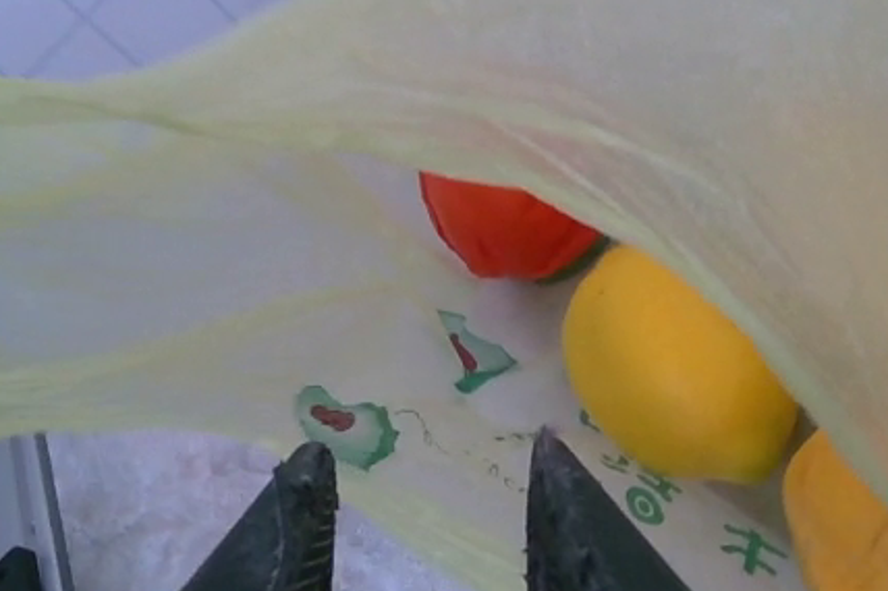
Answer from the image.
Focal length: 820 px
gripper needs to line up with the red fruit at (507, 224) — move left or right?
right
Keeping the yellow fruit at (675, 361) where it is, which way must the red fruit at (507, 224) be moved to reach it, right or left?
right
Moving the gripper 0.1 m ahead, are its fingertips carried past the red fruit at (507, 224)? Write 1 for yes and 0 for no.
0
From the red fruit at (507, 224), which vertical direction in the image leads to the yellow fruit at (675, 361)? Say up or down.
down
